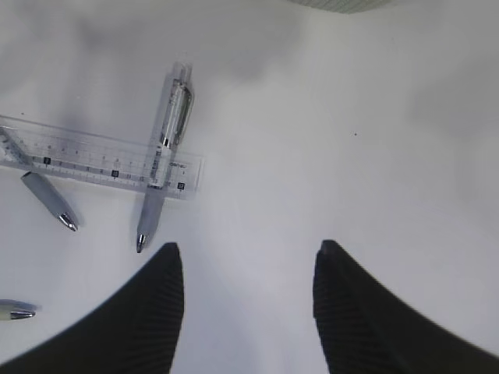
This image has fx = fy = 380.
Prompt: Should the ruler near 80,156 be moved right or left so that it lands in the horizontal middle of the photo?
Response: Right

Prompt: In the wrist camera image, does the ruler near 80,156 need to be moved right or left to be at the grey pen near 177,113?
Response: Right

